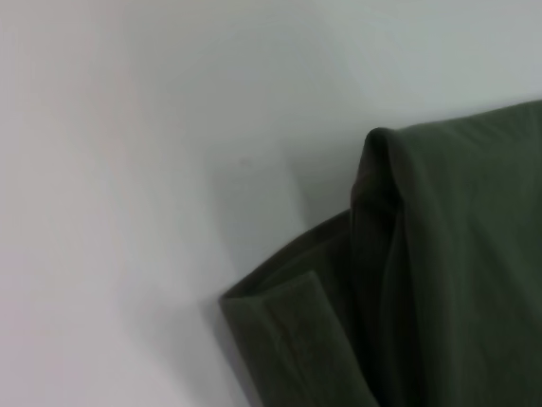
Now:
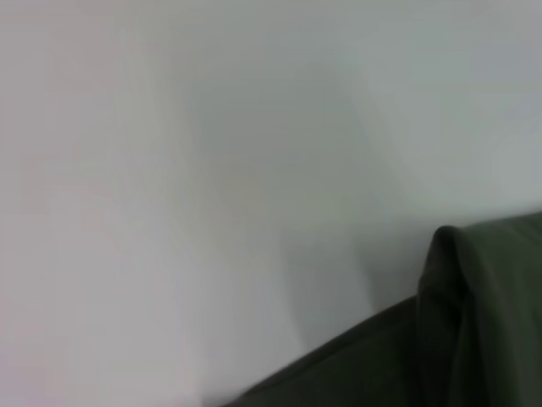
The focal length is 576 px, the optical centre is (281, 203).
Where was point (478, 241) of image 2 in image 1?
[410, 142]
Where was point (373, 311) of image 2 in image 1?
[306, 227]
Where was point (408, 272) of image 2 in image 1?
[344, 184]
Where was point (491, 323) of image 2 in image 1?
[424, 230]
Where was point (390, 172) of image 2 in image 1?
[324, 77]
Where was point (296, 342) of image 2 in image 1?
[219, 266]
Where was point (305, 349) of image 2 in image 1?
[230, 273]
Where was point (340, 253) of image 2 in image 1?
[268, 168]
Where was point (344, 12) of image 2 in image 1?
out of view
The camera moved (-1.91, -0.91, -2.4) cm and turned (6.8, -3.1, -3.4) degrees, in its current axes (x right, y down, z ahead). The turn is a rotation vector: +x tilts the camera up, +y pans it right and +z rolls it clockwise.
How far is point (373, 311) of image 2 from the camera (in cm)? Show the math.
Match in image 1: (306, 227)
Lens distortion: small
Corrected for the turn = (306, 227) rotated by (-6.8, 3.1, 3.4) degrees = (334, 299)
Shift in x = 334 - 373 = -39 px
Pixels from centre = 334 - 281 = 53 px
Depth = (focal length * move right - pixels from centre * move ahead) / shift = (576 * (-1.91) - 53 * (-2.4)) / (-39) = (-1100.16 - (-127.2)) / (-39) = -972.96 / (-39) = 24.9 cm
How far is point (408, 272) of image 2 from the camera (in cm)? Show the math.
Match in image 1: (344, 184)
Lens distortion: small
Corrected for the turn = (344, 184) rotated by (-6.8, 3.1, 3.4) degrees = (375, 257)
Shift in x = 375 - 408 = -33 px
Pixels from centre = 375 - 281 = 94 px
Depth = (focal length * move right - pixels from centre * move ahead) / shift = (576 * (-1.91) - 94 * (-2.4)) / (-33) = (-1100.16 - (-225.6)) / (-33) = -874.56 / (-33) = 26.5 cm
